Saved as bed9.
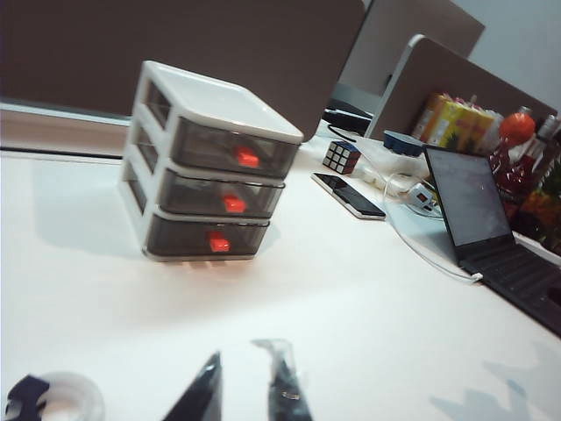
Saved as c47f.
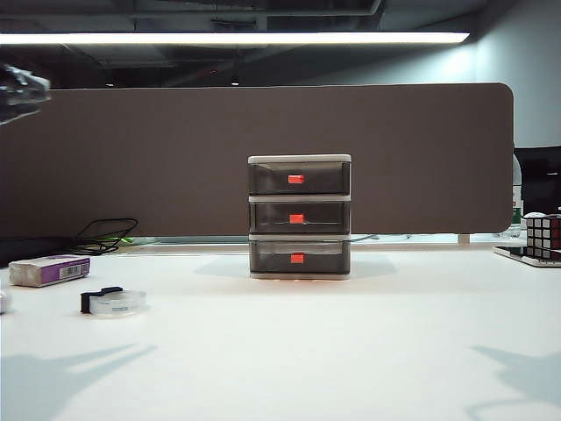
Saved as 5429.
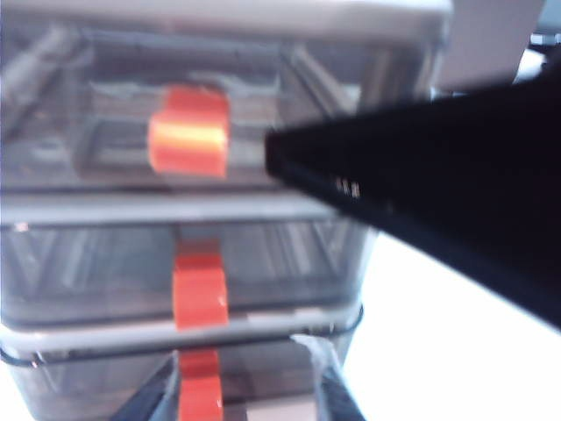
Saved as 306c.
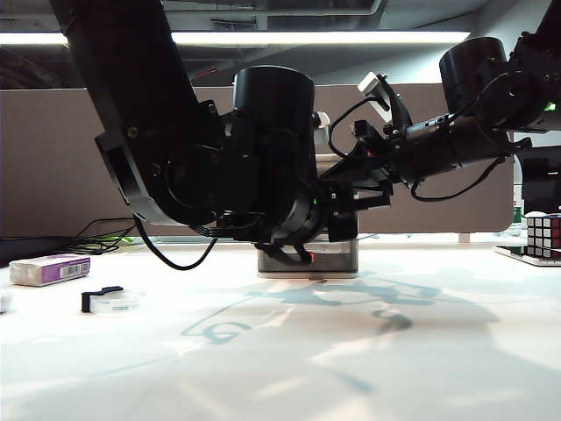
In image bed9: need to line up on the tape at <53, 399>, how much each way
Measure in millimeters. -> You point straight at the tape at <53, 399> after moving 138 millimetres to the left and 143 millimetres down.
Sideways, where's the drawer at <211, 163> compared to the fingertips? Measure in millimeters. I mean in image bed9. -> With respect to the gripper tips, the lateral displacement of the drawer at <211, 163> is 67 millimetres to the left.
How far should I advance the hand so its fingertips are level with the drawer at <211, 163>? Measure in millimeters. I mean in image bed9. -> The along-axis distance from the fingertips to the drawer at <211, 163> works out to 293 millimetres.
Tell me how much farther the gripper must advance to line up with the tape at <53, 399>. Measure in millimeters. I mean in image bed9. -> Ignoring sideways offset, the tape at <53, 399> is ahead of the fingertips along the approach axis by 94 millimetres.
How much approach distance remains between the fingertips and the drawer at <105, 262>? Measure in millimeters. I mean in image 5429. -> The along-axis distance from the fingertips to the drawer at <105, 262> works out to 37 millimetres.
